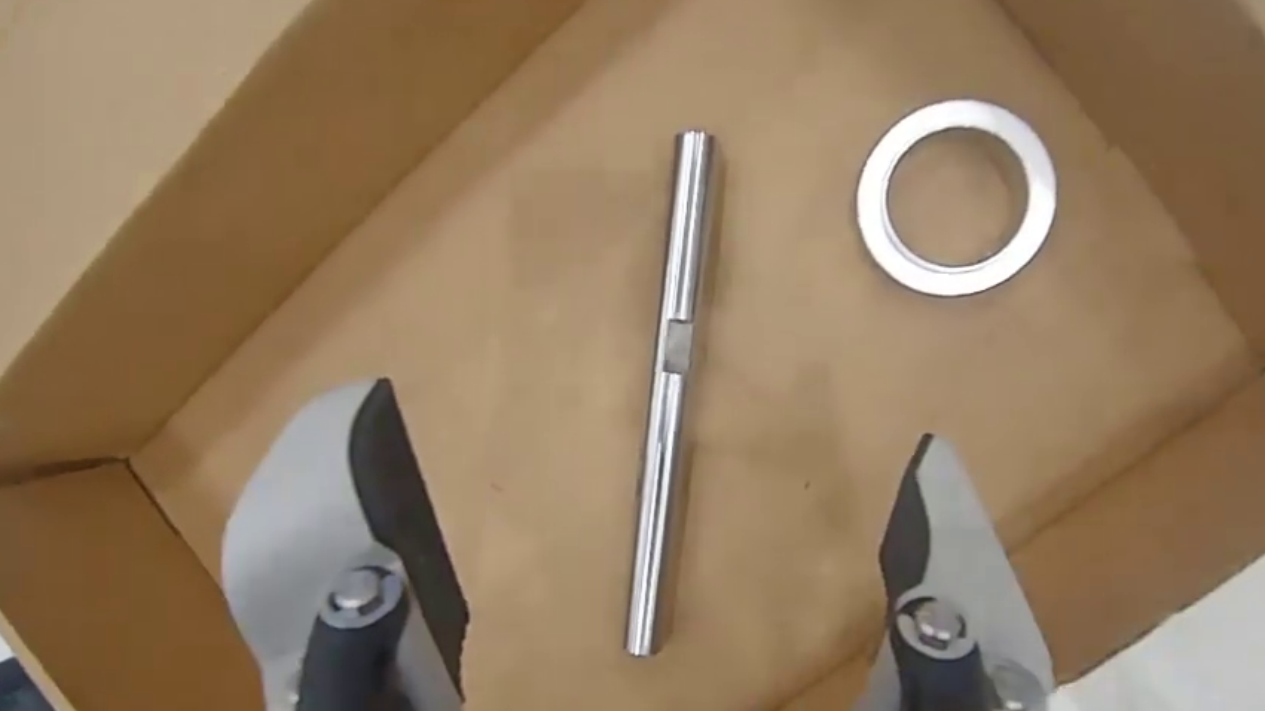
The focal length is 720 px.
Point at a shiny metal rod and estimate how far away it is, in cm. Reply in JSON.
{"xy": [691, 210], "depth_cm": 20.2}
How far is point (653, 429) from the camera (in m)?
0.211
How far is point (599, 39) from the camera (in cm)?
20.8
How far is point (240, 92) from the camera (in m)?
0.162
